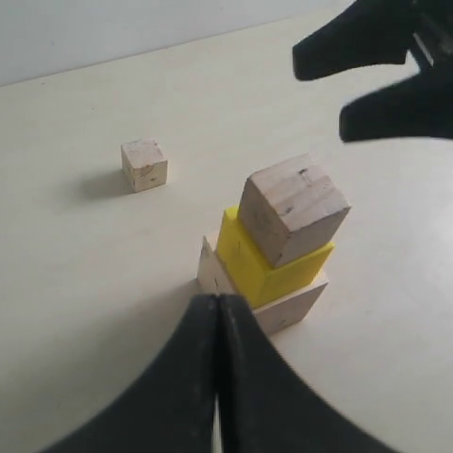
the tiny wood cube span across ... 5 centimetres
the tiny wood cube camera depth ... 49 centimetres
